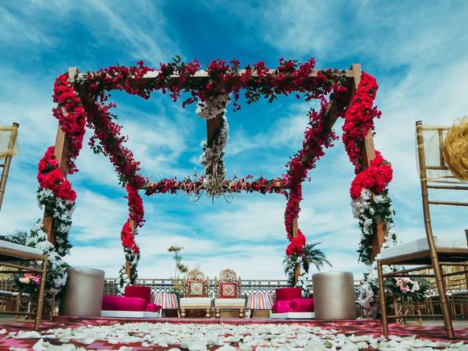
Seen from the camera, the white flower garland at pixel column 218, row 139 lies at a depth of 4.3 metres.
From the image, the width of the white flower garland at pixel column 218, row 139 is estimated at 0.3 metres.
